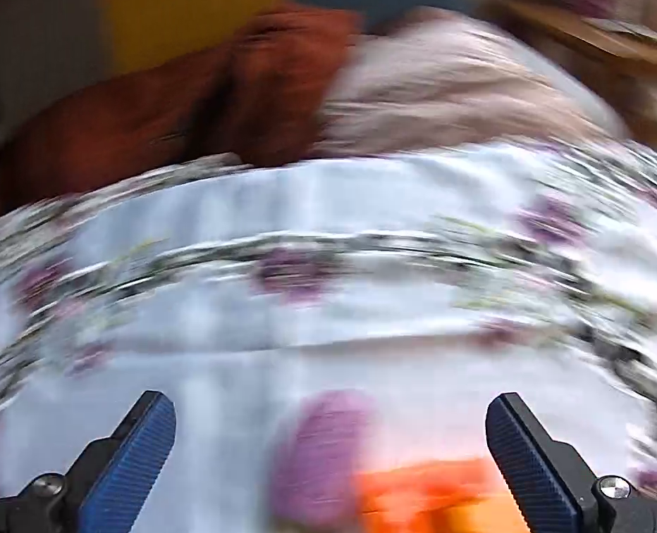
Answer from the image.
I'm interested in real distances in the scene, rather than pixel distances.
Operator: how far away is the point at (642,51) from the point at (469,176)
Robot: 0.694 metres
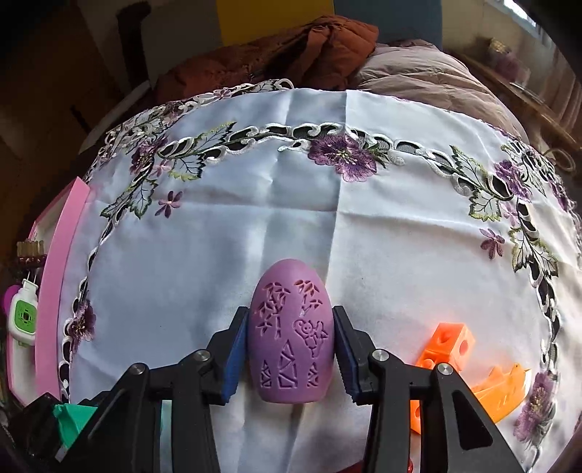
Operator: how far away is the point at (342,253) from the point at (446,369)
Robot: 0.090 metres
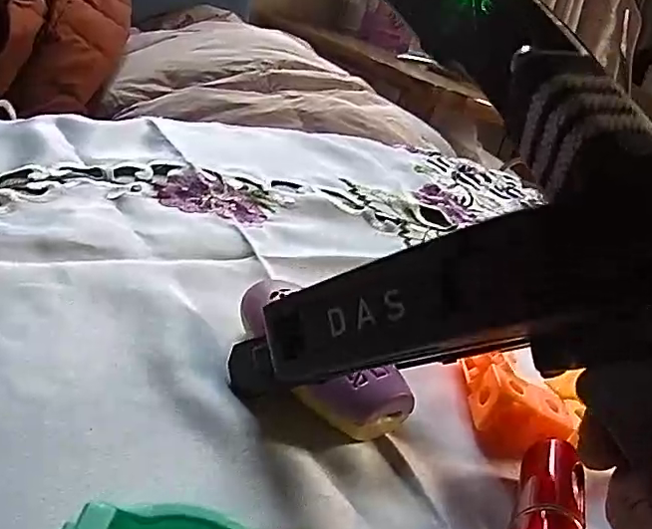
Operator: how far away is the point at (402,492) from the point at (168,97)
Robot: 0.513 metres
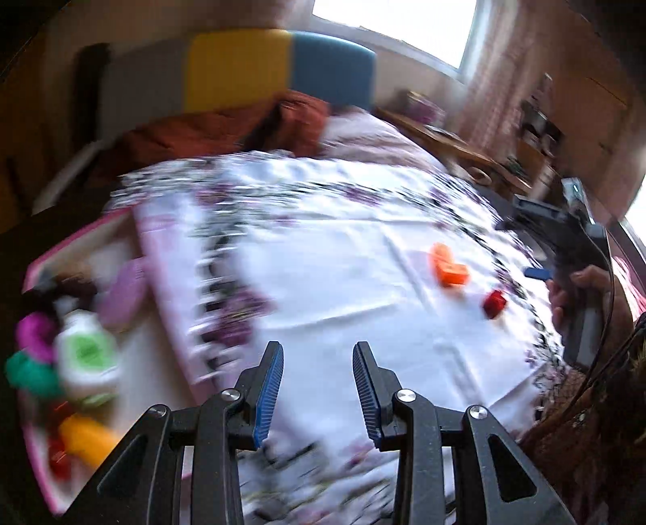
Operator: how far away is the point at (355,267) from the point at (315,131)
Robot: 0.530 metres
